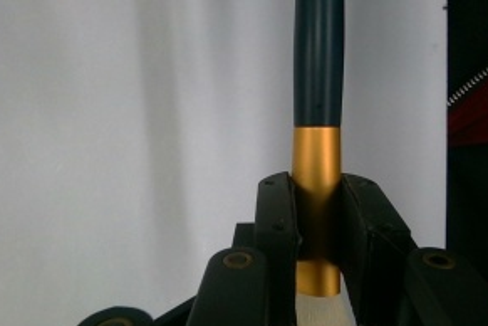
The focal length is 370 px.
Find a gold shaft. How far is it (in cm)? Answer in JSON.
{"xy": [316, 140], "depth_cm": 8.2}
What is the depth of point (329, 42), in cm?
7.8
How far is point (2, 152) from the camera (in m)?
0.168
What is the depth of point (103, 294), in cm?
18.7
